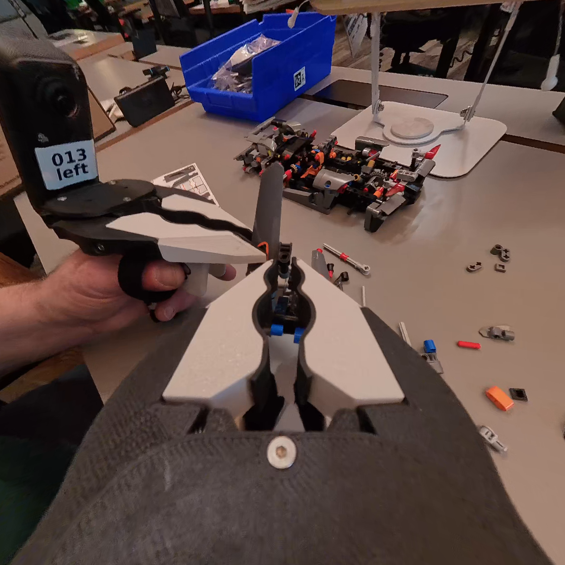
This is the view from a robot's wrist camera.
1. Which is the more faraway one, the grey bench at [465, 220] or the surface at [289, 388]?
Out of the grey bench at [465, 220] and the surface at [289, 388], the one further from the camera is the grey bench at [465, 220].
2. Is the surface at [541, 223] nearer the camera than the surface at [558, 538], or is it the reverse?
Between the surface at [541, 223] and the surface at [558, 538], the one closer to the camera is the surface at [558, 538].
3. What's the distance to the surface at [92, 327] from the camera position?
The surface at [92, 327] sits 8.9 inches from the camera.
4. Find the distance between the surface at [477, 27] and the camera.
From the viewpoint of this photo, the surface at [477, 27] is 79.6 inches away.
5. For the log: distance between the surface at [38, 517] and the grey bench at [465, 220]?
Between the surface at [38, 517] and the grey bench at [465, 220], the distance is 18.5 inches.
6. Range to the surface at [38, 517]?
From the look of it, the surface at [38, 517] is 7.0 inches from the camera.
